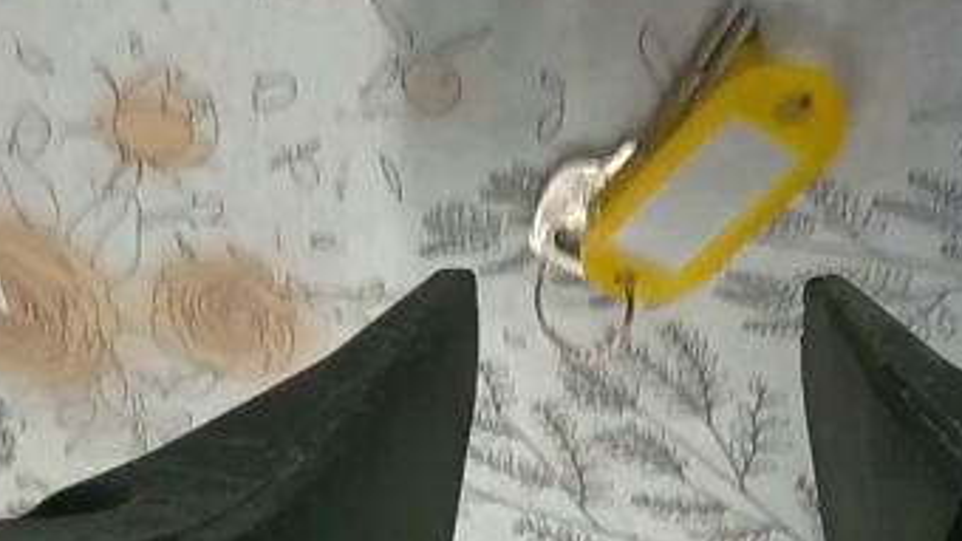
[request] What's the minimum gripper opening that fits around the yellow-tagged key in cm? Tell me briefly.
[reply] Around 2.3 centimeters, I'd say.
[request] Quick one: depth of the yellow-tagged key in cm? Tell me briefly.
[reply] It's about 16.0 centimeters away.
